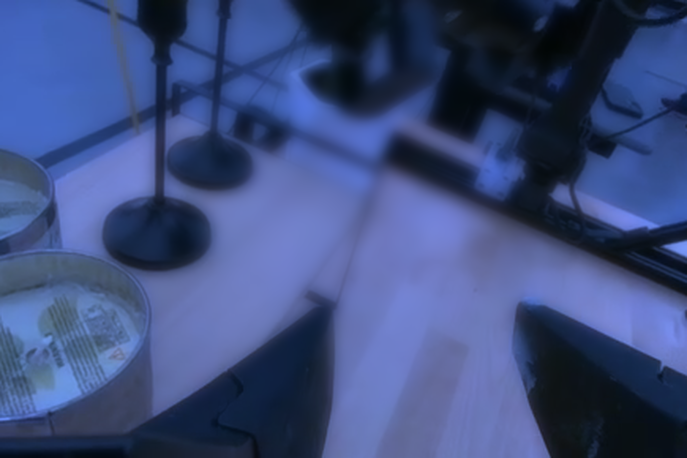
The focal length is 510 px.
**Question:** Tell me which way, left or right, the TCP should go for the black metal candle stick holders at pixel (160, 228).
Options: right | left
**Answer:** left

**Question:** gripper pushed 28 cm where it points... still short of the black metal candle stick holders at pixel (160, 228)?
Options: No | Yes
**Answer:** No

